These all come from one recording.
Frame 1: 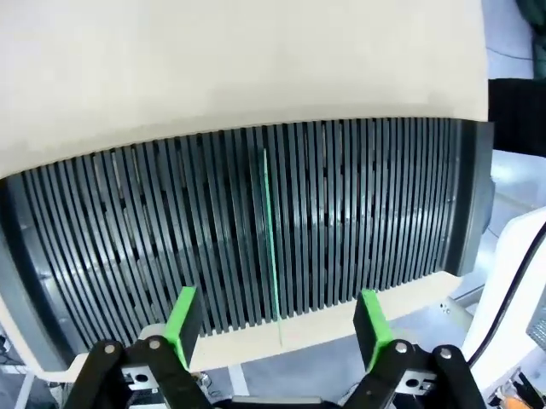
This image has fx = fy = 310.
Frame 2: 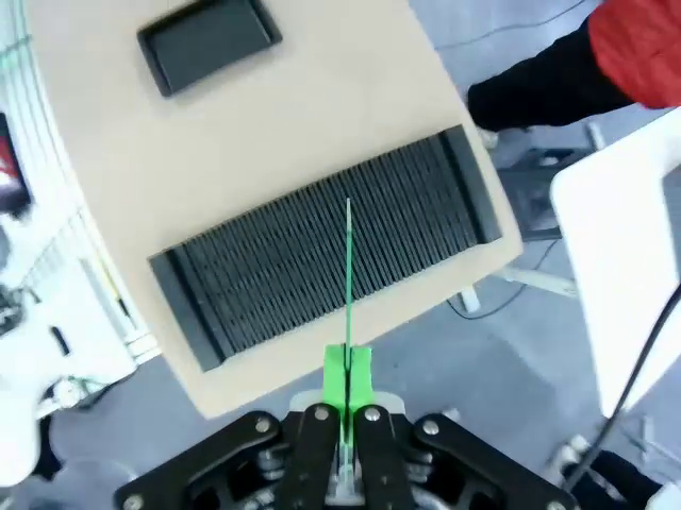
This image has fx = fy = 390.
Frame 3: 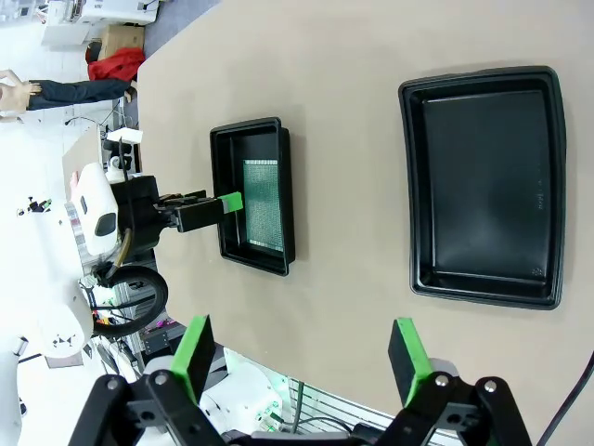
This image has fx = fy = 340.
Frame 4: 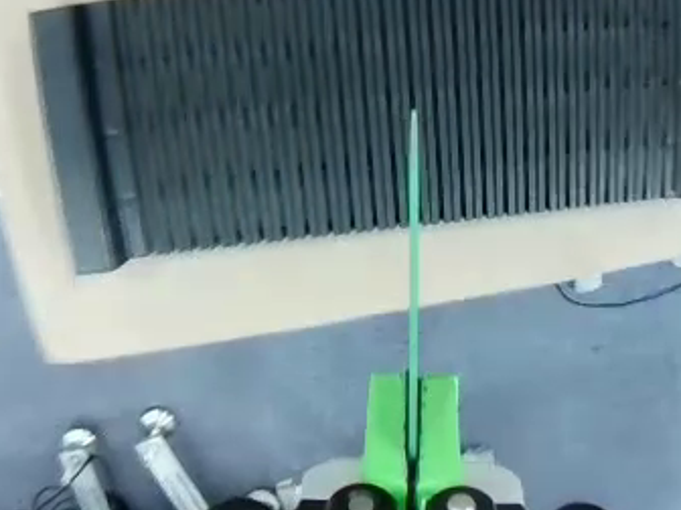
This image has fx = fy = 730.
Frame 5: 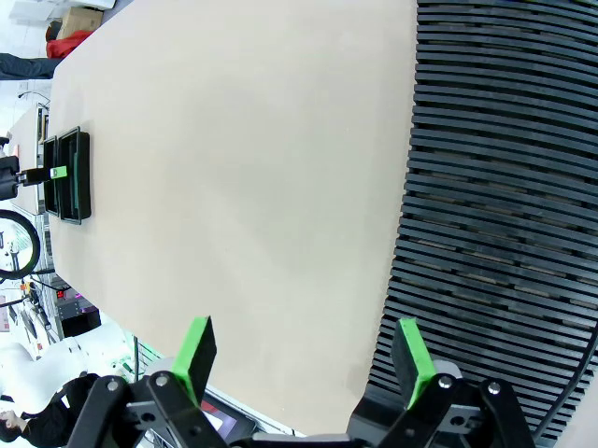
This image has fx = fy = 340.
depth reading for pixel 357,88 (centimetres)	25.6
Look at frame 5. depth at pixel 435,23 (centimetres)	19.3
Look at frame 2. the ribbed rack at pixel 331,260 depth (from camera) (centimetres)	53.5
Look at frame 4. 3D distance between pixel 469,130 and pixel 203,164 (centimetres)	18.3
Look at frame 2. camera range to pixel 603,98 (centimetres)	75.5
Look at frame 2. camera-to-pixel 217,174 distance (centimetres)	52.0
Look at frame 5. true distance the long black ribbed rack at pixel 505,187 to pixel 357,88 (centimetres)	14.2
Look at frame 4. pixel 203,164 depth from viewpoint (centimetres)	48.1
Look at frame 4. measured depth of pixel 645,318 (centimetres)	161.7
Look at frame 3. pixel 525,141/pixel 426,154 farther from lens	pixel 426,154
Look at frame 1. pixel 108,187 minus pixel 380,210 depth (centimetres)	-7.0
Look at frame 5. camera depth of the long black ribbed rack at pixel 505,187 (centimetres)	19.0
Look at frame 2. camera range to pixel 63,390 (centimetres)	60.4
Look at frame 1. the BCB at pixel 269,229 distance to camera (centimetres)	24.3
